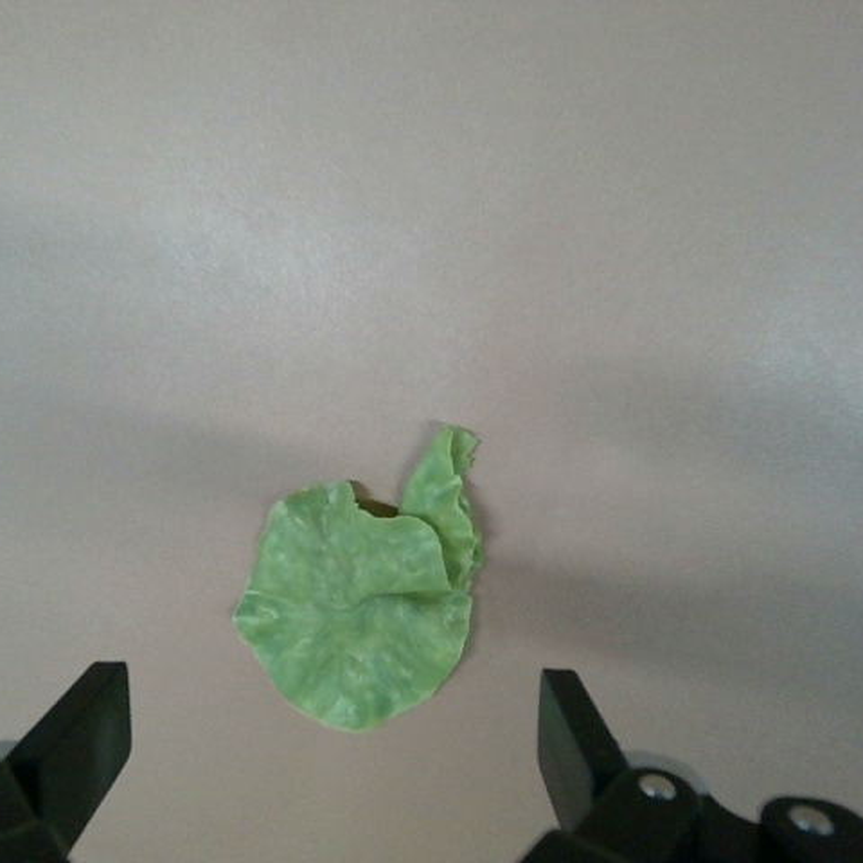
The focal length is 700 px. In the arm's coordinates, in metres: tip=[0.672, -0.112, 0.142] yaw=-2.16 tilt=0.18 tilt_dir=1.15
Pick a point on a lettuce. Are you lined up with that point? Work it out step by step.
Lettuce: pixel (367, 601)
Where the gripper would land: (410, 550)
Error right in the image ≈ -0.021 m
Error up in the image ≈ -0.027 m
Image right, in the arm's axes = (cos(yaw), sin(yaw)) = (cos(-2.16), sin(-2.16)) = (-0.556, -0.831)
Image up, in the arm's axes = (-sin(yaw), cos(yaw)) = (0.831, -0.556)
Move = error right × image right + error up × image up = -0.021 × (-0.556, -0.831) + (-0.027) × (0.831, -0.556) = (-0.011, 0.032) m
Target = tip + move = (0.672, -0.112) + (-0.011, 0.032) = (0.661, -0.080) m
Length of the move = √((-0.011)² + 0.032²) = 0.034 m
Lined up (within 0.02 m)? 0.034 ≥ 0.02, so no
